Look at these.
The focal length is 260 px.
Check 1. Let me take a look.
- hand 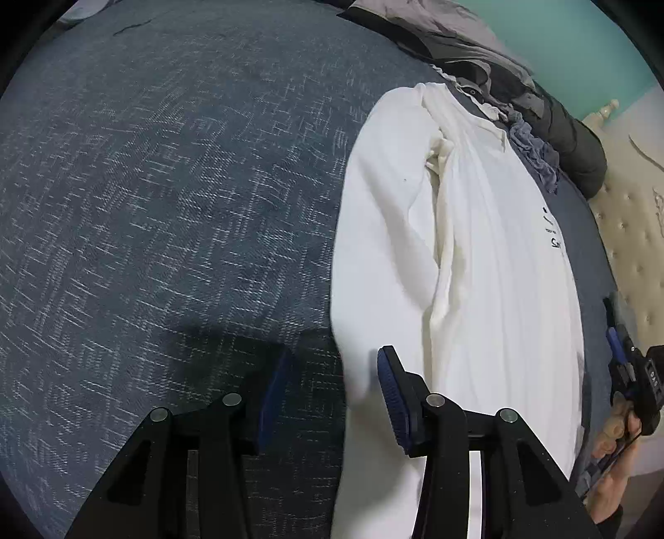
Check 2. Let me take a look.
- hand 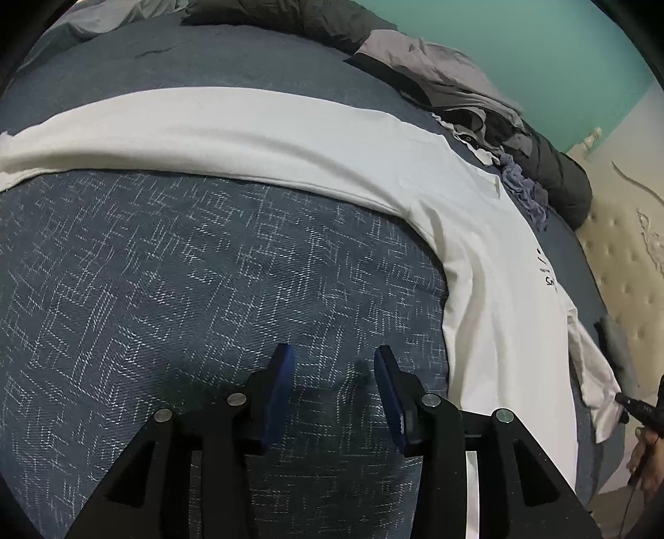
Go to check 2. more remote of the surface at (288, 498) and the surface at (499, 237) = The surface at (499, 237).
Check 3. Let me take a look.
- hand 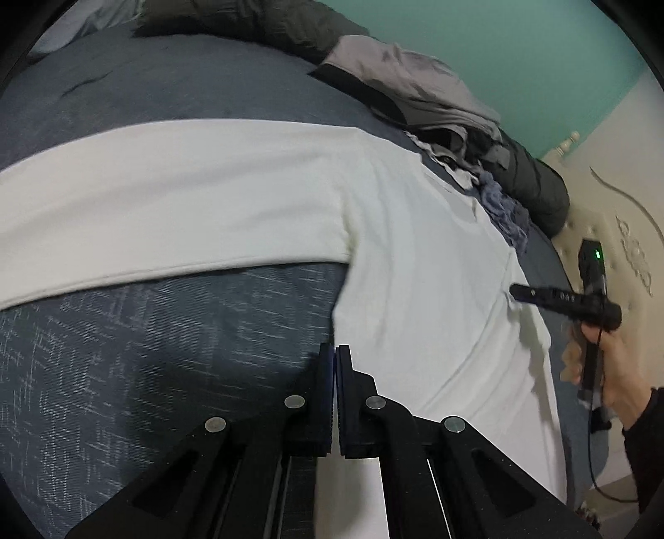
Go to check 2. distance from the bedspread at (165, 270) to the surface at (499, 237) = 14.6 inches.
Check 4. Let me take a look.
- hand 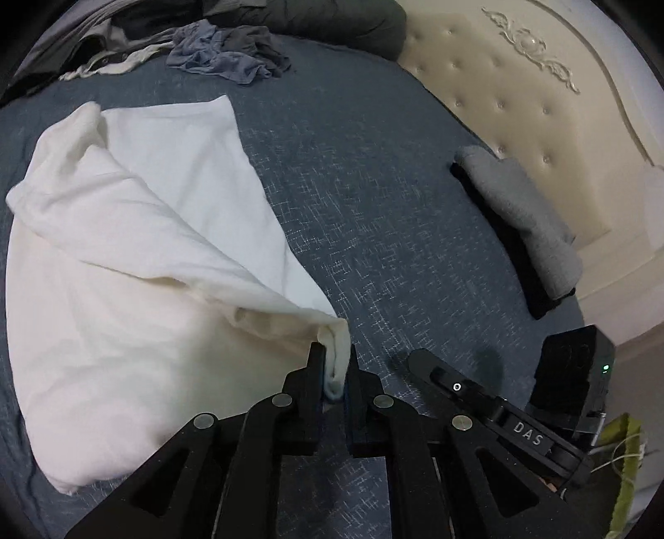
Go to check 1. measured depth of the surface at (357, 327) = 5.2 inches.
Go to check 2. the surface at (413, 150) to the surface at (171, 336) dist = 12.6 inches.
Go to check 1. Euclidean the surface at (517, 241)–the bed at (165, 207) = 12.7 inches.
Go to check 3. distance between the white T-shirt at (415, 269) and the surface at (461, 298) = 2.8 inches.
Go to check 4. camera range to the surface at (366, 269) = 9.1 inches.
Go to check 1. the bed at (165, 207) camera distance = 4.3 inches.
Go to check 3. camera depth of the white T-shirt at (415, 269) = 8.7 inches.
